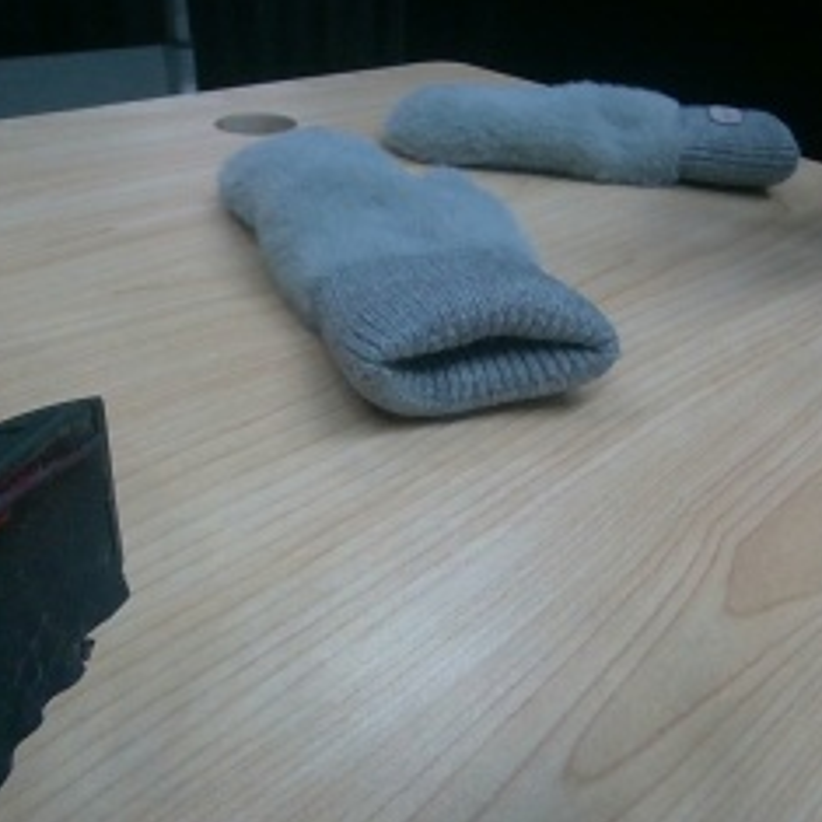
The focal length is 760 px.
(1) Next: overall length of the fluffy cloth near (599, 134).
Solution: 21.3 cm
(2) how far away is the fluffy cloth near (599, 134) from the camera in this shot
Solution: 40.4 cm
